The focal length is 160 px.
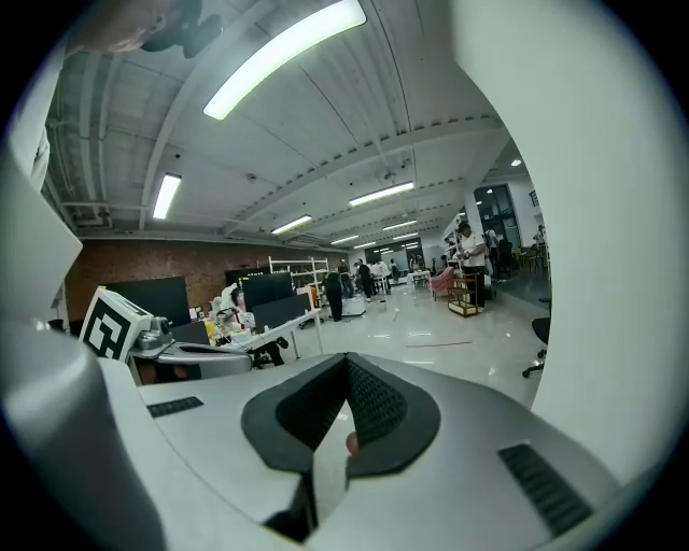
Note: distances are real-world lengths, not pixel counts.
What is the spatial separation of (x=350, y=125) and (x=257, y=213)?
240.4 centimetres

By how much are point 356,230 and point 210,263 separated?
4.46 metres

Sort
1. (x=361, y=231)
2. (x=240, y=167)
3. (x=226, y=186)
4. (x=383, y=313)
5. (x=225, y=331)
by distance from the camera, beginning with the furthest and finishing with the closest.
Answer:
(x=361, y=231) → (x=383, y=313) → (x=226, y=186) → (x=240, y=167) → (x=225, y=331)

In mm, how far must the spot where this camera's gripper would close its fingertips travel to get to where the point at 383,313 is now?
4132

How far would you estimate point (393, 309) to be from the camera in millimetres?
4219

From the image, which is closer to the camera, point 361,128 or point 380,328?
point 361,128

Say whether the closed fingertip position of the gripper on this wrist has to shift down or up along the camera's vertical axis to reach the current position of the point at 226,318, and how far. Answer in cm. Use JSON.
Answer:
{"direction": "down", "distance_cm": 31.9}

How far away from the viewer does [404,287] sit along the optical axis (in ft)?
20.96

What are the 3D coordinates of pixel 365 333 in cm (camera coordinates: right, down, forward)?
(35.2, 110.9, 295.9)

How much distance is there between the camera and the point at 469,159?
227.9 centimetres

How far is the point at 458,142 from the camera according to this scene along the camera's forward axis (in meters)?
1.84

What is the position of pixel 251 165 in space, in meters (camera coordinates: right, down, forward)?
(-1.348, -1.546, 1.843)

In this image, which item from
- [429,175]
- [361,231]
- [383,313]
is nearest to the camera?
[429,175]

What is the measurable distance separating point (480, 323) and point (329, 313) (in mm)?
3618

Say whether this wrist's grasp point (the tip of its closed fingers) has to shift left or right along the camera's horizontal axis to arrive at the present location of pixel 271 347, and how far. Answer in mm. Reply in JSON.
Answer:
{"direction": "left", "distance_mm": 892}

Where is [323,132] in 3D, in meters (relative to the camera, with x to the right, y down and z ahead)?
(-0.286, -1.736, 1.606)

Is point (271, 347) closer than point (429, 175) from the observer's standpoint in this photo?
Yes

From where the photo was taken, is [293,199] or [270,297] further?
[293,199]

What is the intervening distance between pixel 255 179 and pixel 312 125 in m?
1.22

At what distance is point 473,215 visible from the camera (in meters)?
3.32

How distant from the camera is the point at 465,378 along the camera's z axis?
1.20 metres

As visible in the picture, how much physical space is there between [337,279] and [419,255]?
11.144ft

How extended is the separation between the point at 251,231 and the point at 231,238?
2.011 feet

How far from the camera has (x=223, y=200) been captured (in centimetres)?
244.6

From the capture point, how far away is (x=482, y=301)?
261.6 cm

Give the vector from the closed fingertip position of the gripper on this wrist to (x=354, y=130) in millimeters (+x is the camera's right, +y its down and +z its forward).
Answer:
(104, -1850, 1528)

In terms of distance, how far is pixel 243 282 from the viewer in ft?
4.33
